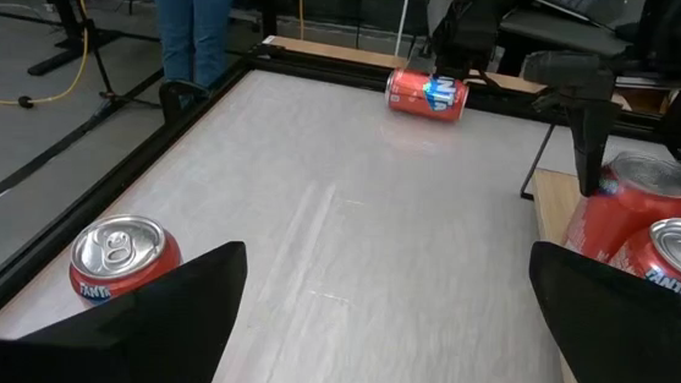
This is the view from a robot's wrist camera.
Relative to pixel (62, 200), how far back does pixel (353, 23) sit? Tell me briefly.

The distance from the camera to pixel (353, 23) exceeds that to pixel (62, 200) by 1.645 metres.

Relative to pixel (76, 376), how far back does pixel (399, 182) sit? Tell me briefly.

The distance from the camera to pixel (399, 182) exceeds that to pixel (76, 376) by 0.461 metres.

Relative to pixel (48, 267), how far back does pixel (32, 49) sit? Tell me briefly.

The distance from the camera to pixel (32, 49) exceeds that to pixel (48, 267) by 2.185 metres.

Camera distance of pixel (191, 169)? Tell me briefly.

Looking through the camera, pixel (191, 169) is about 0.501 metres away.

